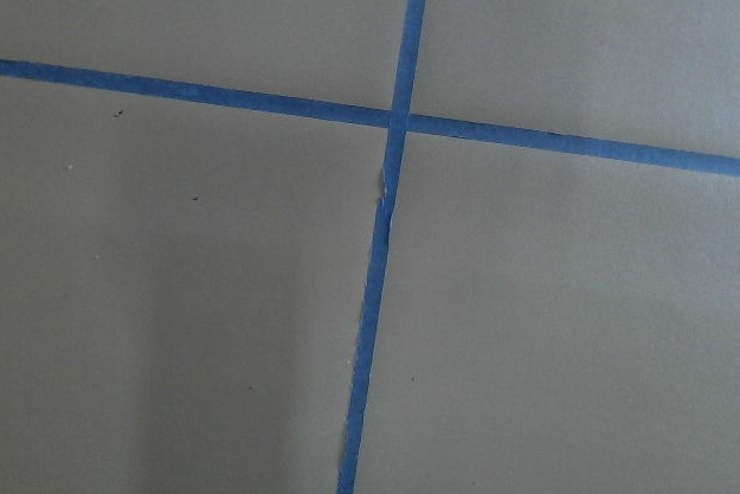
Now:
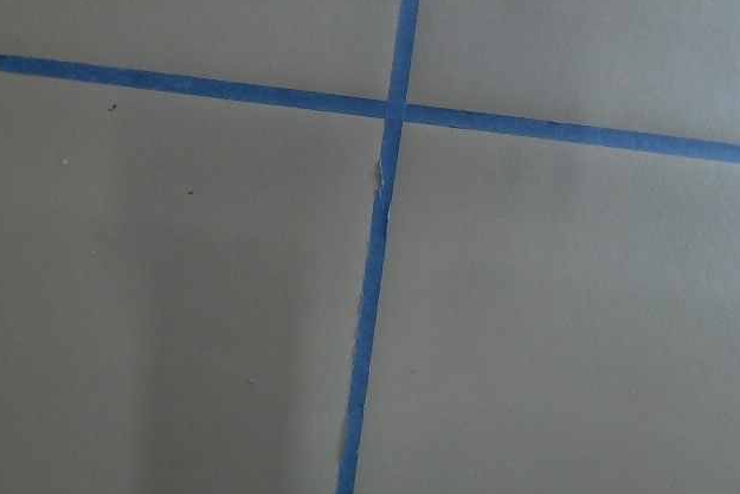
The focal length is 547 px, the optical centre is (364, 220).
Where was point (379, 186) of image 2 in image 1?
[382, 195]
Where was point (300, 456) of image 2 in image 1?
[300, 461]
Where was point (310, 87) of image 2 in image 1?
[315, 95]
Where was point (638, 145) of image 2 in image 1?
[638, 157]
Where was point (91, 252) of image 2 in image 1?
[96, 257]
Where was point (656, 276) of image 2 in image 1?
[655, 287]
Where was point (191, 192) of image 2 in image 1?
[195, 198]
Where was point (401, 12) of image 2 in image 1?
[406, 23]
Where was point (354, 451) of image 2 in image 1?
[354, 457]
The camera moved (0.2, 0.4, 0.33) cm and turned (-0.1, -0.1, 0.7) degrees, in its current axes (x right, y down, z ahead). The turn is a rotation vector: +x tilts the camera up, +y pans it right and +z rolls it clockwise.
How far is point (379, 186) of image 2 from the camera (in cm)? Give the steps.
Match in image 1: (382, 195)
Lens distortion: small
With the camera's turn undone = (382, 195) rotated by (0.1, 0.1, -0.7) degrees = (383, 194)
Disparity in y = 194 − 186 = 8 px, too small to triangulate
Depth ≈ 31.0 cm
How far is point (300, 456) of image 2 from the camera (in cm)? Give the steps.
Match in image 1: (300, 461)
Lens distortion: small
With the camera's turn undone = (300, 461) rotated by (0.1, 0.1, -0.7) degrees = (304, 461)
Disparity in y = 461 − 456 = 5 px, too small to triangulate
Depth ≈ 32.0 cm
